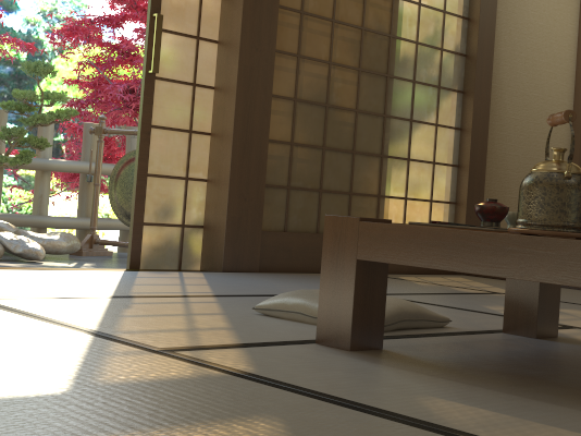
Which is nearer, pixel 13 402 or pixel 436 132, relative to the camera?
pixel 13 402

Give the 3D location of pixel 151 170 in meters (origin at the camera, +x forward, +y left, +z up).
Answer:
(4.95, 0.71, 0.24)

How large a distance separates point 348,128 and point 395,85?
50 centimetres

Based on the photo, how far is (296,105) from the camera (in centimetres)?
546

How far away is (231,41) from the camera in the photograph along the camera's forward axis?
16.7 feet

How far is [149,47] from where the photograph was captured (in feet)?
16.0

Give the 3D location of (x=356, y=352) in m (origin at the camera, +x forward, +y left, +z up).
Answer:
(2.53, -0.17, -0.35)

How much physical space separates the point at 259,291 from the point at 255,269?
1.13 metres

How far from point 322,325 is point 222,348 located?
32 centimetres

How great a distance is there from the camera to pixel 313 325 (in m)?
3.04

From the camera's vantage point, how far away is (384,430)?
165 centimetres

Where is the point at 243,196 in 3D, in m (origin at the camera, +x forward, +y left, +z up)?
(5.11, 0.25, 0.11)

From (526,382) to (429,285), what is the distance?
117 inches

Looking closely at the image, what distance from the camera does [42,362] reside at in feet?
6.70

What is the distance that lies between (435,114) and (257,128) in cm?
163

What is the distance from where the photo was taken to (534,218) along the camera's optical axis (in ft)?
7.27

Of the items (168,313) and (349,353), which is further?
(168,313)

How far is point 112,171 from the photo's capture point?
715 cm

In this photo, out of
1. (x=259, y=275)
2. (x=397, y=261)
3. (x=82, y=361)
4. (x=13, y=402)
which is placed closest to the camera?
(x=13, y=402)

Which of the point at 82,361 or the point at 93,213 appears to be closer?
the point at 82,361

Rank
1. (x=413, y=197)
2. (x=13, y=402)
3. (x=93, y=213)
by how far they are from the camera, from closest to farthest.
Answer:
(x=13, y=402), (x=413, y=197), (x=93, y=213)

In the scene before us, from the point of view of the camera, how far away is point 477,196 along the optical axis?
6.51m

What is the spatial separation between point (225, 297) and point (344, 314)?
1232 millimetres
